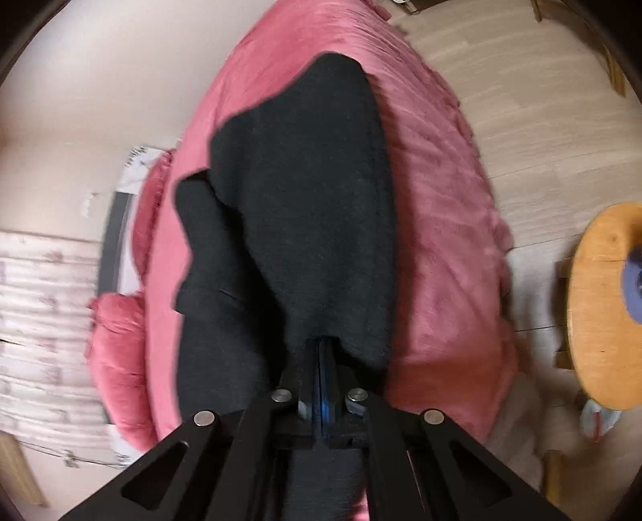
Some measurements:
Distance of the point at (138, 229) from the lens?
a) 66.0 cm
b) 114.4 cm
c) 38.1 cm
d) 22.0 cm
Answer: b
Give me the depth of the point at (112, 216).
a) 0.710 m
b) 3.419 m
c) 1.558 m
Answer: c
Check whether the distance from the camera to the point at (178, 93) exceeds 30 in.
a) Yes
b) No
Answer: a
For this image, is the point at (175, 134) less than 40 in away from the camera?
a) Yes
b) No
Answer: b
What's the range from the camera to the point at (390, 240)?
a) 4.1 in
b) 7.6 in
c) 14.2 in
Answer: a
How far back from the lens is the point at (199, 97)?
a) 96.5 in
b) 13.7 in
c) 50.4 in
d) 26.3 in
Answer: c
